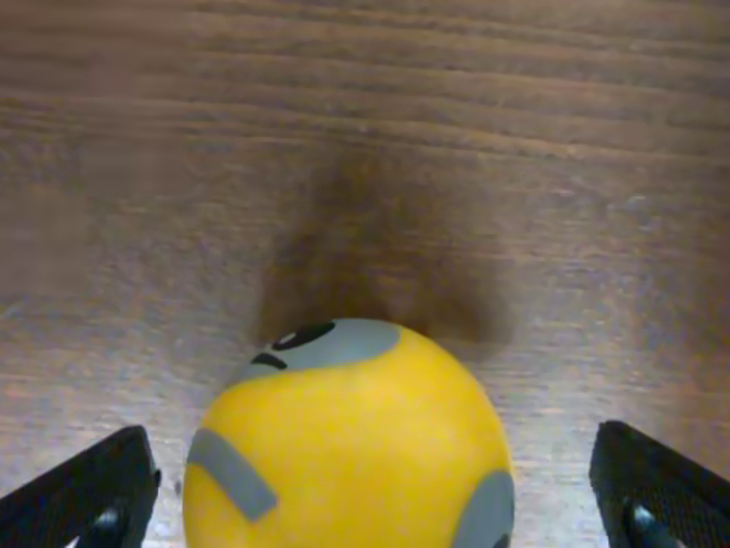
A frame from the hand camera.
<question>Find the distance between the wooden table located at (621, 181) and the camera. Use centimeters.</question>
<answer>11.5</answer>
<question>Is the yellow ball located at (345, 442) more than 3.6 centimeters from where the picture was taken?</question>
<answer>Yes</answer>
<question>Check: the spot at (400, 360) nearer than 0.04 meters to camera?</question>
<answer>No</answer>
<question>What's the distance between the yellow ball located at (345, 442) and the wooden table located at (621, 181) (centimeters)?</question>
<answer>8.9</answer>
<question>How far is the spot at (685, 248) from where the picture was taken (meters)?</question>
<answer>0.115</answer>
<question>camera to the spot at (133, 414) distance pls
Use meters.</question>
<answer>0.131</answer>
